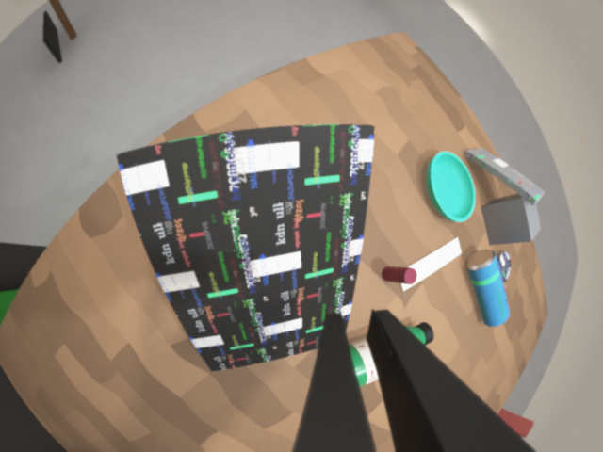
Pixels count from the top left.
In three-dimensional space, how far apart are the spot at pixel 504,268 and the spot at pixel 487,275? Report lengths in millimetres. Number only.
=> 152
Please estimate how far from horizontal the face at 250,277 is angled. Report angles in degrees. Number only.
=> 35
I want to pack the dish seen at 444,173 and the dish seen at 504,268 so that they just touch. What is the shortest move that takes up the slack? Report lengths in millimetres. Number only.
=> 138
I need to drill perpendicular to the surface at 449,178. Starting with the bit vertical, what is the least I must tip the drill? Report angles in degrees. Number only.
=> 0
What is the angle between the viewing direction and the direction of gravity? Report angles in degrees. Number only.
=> 16
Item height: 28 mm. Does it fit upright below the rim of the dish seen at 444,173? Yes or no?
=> no
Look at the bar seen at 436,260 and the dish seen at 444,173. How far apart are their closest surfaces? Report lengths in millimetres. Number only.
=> 28
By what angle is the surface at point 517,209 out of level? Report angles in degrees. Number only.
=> 90
